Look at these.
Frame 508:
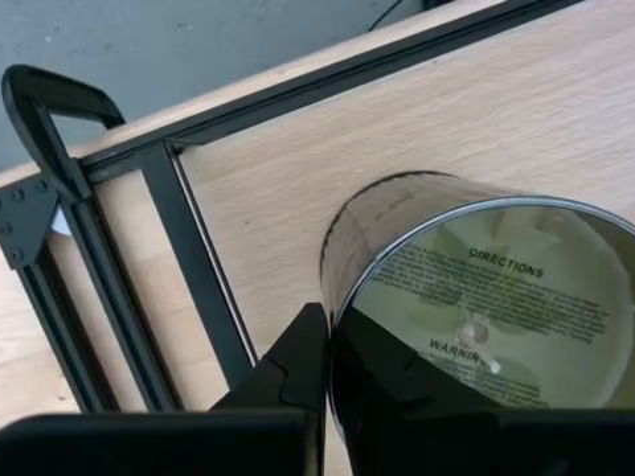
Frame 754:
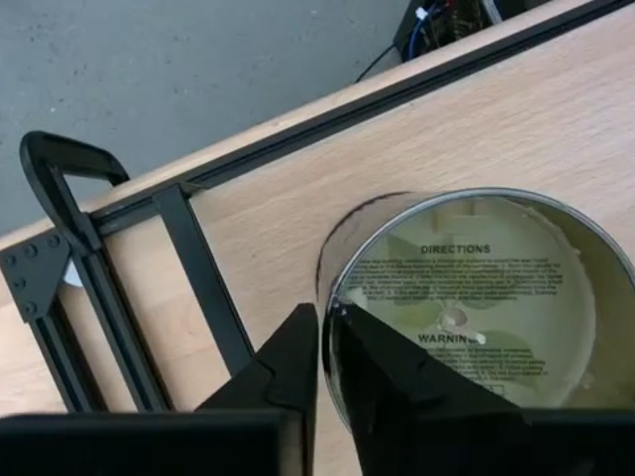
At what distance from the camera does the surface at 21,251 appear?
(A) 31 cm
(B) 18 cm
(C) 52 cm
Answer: A
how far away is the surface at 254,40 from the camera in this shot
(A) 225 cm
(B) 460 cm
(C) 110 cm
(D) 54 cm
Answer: C
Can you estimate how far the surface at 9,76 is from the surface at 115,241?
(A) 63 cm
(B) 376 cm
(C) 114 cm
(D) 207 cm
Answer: C
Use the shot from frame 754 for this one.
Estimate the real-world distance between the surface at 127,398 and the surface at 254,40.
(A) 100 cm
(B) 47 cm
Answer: A
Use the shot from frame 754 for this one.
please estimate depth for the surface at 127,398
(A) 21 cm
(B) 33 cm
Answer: B
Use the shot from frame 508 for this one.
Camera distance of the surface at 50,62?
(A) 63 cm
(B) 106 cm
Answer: B
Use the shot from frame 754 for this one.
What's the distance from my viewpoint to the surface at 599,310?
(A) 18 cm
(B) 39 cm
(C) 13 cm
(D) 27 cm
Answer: C
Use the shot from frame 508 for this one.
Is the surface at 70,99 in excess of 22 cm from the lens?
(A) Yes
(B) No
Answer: A
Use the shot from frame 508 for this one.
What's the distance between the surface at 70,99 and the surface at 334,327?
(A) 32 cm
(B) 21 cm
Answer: A
